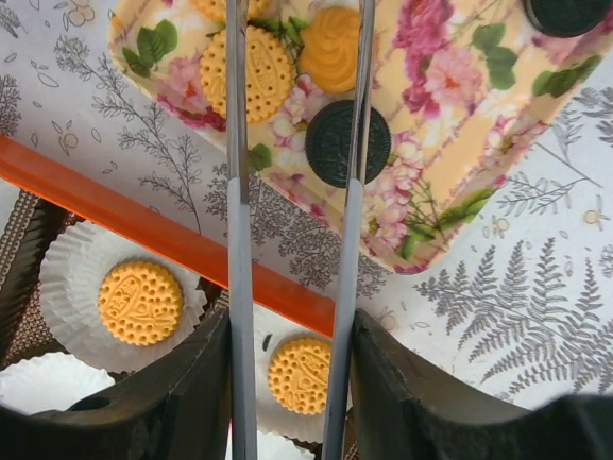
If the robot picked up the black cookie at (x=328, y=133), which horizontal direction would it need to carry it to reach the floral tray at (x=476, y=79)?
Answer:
Right.
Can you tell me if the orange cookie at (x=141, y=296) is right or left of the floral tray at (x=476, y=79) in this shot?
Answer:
Left.
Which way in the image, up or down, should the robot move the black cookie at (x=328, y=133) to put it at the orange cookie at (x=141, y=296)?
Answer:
Down.
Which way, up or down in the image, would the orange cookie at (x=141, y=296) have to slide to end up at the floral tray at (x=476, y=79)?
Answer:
Up.
